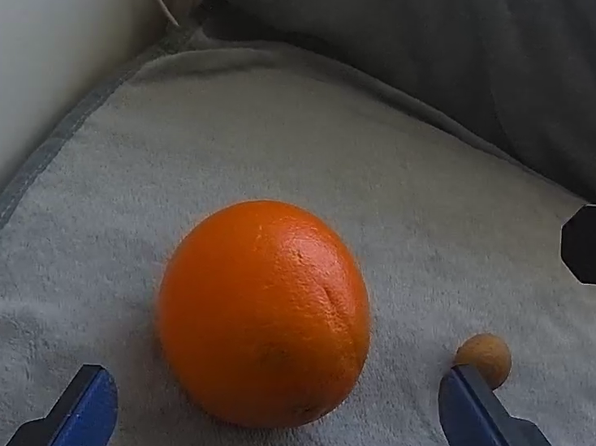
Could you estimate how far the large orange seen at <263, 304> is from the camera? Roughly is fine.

12 cm from the camera.

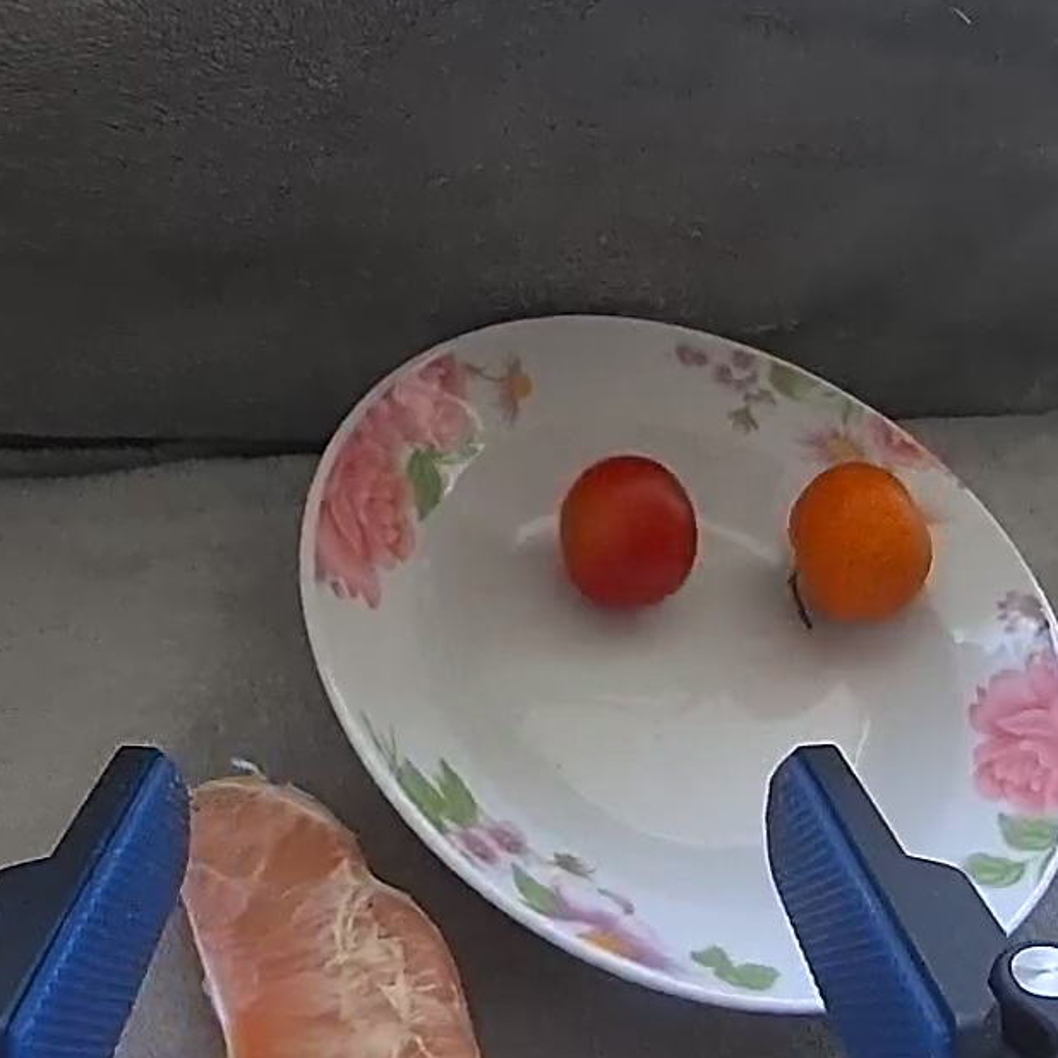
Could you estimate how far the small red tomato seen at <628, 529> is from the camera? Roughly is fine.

22 cm from the camera.

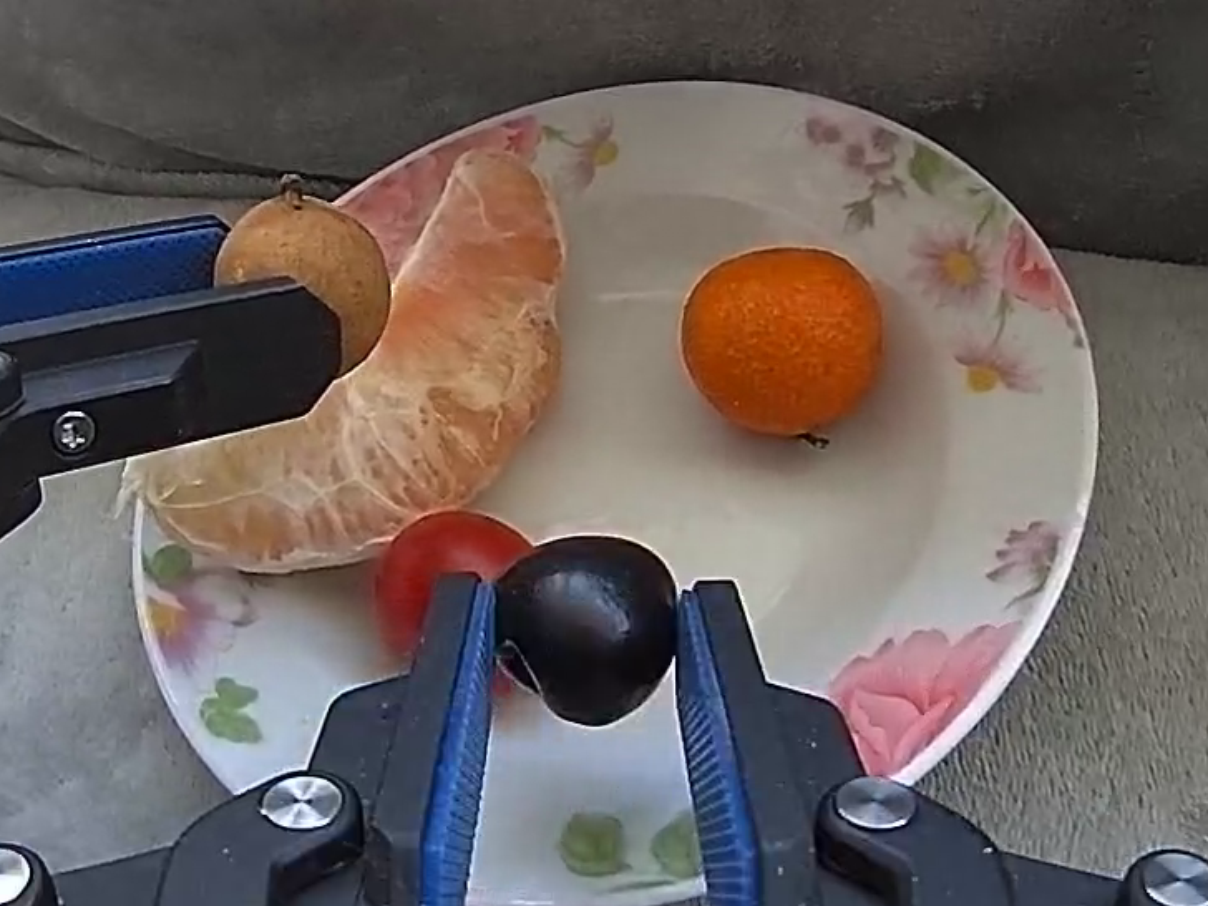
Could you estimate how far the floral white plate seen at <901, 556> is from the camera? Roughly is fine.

16 cm from the camera.

